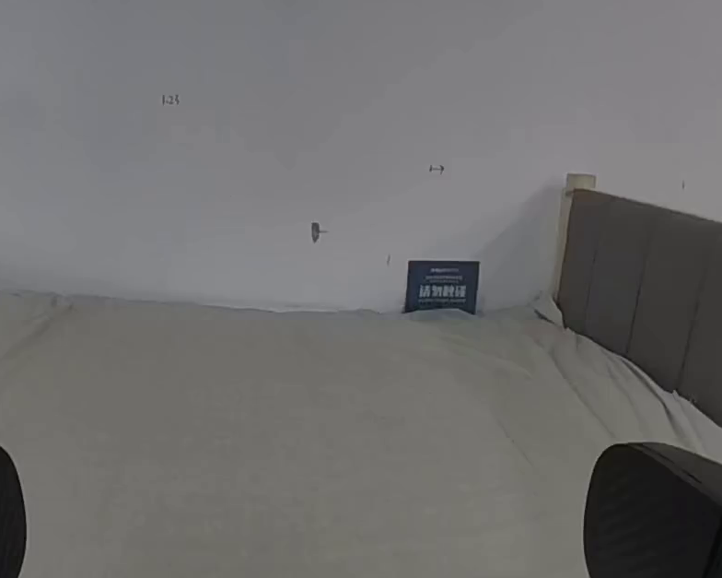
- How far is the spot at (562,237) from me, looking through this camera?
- The camera is 46.8 in from the spot at (562,237).
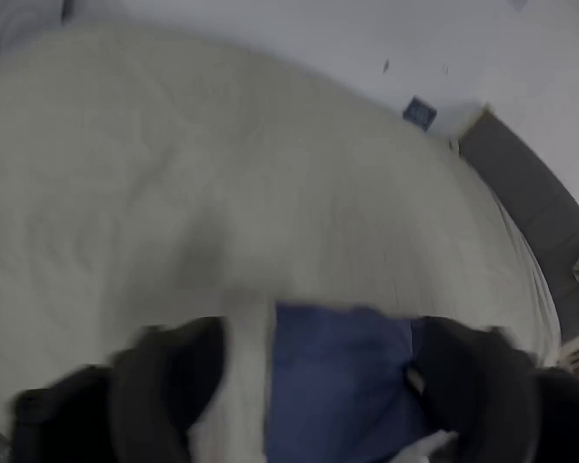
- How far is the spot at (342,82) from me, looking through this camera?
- The camera is 37.9 in from the spot at (342,82).
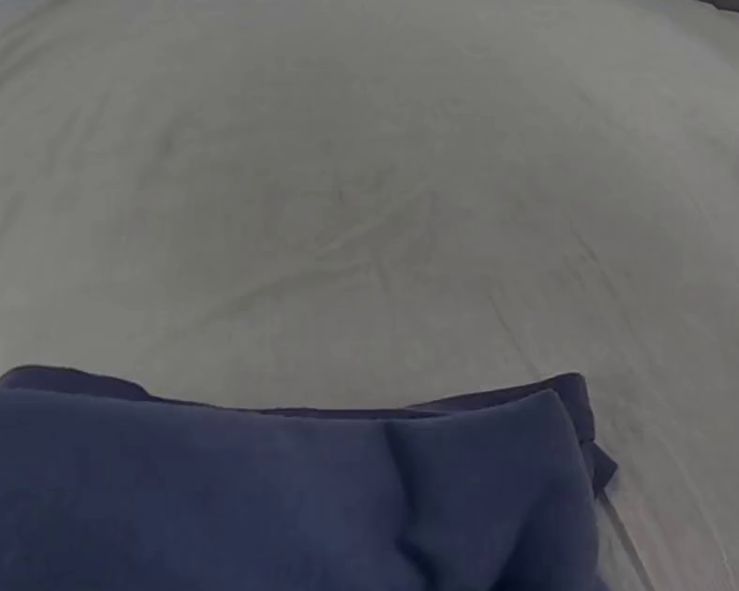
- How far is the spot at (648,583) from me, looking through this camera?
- The camera is 4.1 in from the spot at (648,583).
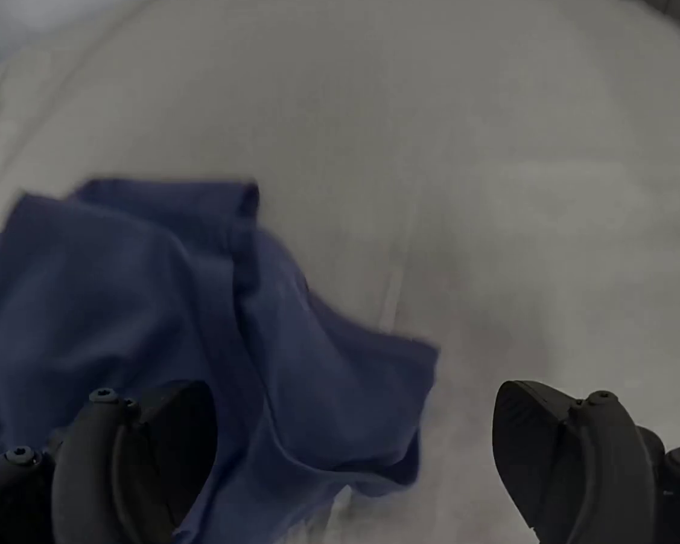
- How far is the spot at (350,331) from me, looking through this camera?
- The camera is 6.0 in from the spot at (350,331).
